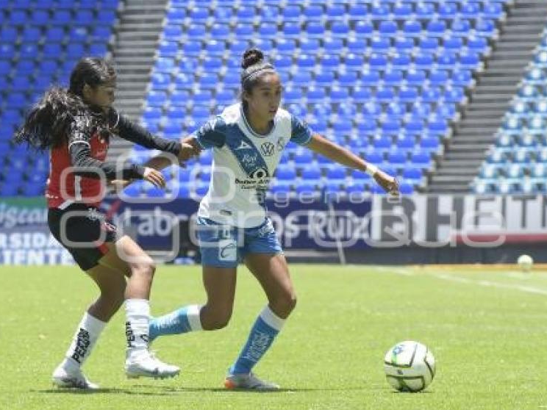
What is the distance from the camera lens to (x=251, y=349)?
19.1 meters

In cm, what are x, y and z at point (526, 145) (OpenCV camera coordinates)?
(621, -146, 6626)

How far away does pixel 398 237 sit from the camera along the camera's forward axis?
6047 centimetres

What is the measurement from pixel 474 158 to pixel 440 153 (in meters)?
0.98

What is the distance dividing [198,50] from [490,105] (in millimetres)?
9384

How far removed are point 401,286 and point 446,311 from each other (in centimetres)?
1209

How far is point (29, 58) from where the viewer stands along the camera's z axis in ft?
245

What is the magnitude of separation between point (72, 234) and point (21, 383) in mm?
1555

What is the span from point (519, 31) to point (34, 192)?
44.2ft

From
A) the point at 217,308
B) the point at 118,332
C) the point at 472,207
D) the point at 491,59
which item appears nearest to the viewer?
the point at 217,308

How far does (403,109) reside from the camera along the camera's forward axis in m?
69.3

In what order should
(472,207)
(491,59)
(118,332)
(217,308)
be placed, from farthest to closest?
(491,59) → (472,207) → (118,332) → (217,308)

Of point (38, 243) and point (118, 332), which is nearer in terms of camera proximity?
point (118, 332)

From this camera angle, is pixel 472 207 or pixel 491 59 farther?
pixel 491 59

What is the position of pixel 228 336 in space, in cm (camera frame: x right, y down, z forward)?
(-47, 137, 2817)

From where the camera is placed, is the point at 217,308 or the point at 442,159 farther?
the point at 442,159

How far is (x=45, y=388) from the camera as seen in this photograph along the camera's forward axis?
18.4 metres

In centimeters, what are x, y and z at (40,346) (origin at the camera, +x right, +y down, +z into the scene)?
(-220, 134, 2542)

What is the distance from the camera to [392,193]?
1931 cm

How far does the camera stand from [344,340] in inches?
1066

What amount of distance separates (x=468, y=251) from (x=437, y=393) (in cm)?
4289

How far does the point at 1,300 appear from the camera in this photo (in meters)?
39.5

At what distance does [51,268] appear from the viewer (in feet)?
195
